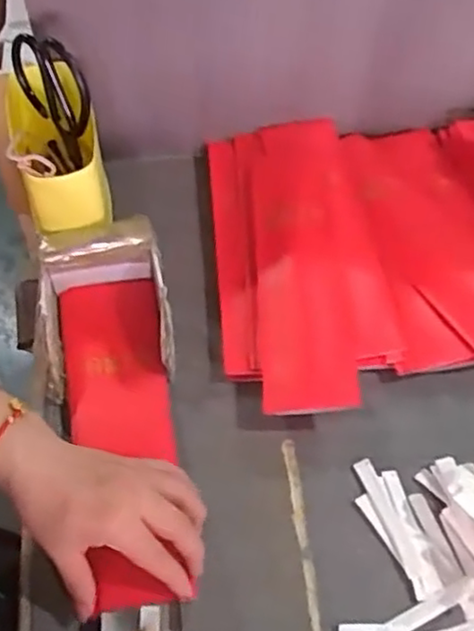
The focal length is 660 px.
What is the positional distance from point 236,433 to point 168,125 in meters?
0.336

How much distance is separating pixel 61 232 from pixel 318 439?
28.2 centimetres

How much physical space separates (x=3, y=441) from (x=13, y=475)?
2.3cm

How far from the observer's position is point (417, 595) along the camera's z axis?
18.12 inches

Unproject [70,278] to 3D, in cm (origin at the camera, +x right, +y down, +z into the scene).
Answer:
(-14.9, -3.3, 58.6)

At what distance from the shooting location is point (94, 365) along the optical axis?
55.1cm

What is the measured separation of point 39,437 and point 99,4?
0.372 meters

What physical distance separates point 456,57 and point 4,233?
113.8 cm

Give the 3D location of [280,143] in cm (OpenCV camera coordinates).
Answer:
(4.3, -17.5, 68.6)

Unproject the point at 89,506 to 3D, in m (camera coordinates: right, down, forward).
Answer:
(-0.093, 0.120, 0.408)

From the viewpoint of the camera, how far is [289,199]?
64.0cm

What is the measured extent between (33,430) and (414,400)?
31.0cm

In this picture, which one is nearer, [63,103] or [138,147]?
[63,103]

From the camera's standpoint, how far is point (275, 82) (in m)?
0.665

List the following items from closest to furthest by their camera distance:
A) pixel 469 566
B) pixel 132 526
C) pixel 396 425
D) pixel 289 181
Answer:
pixel 132 526
pixel 469 566
pixel 396 425
pixel 289 181

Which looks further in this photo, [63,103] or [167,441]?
[63,103]

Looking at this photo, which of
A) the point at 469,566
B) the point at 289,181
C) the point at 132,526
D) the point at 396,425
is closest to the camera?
the point at 132,526

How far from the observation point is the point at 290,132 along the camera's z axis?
2.272ft

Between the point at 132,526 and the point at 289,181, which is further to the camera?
the point at 289,181

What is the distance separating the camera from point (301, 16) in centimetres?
60.4

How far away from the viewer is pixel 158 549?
1.391 ft

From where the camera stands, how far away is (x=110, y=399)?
0.531m

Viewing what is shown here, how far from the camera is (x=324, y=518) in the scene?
1.633 ft
